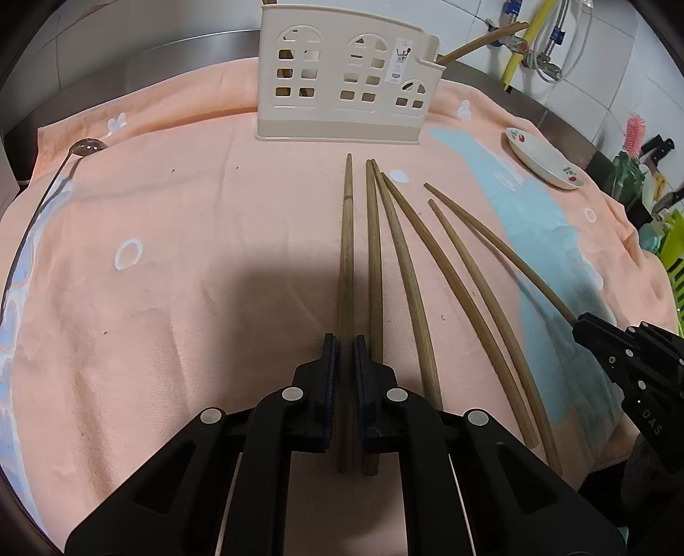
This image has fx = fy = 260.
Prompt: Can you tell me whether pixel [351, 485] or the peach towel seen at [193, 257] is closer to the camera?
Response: pixel [351, 485]

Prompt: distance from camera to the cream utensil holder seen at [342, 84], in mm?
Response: ~200 mm

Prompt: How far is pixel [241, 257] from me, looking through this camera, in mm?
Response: ~147 mm

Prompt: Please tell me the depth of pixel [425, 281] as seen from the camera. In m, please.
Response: ~0.160 m

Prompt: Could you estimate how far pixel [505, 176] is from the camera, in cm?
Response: ~29.6 cm

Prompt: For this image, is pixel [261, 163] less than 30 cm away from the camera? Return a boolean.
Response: true

